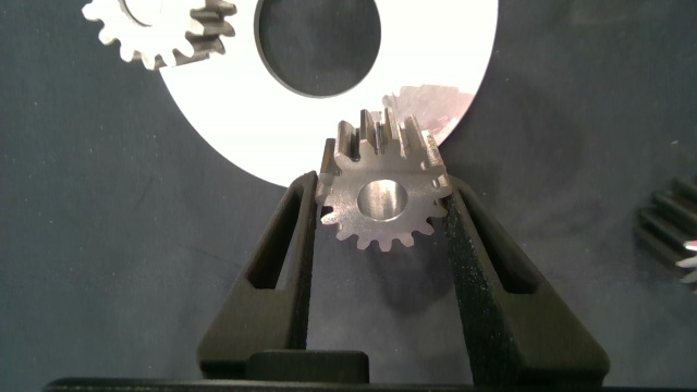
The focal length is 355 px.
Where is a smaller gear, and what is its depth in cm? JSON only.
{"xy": [380, 196], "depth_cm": 11.6}
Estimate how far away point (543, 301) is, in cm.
7.4
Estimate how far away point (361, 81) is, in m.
0.15
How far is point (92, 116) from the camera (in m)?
0.16
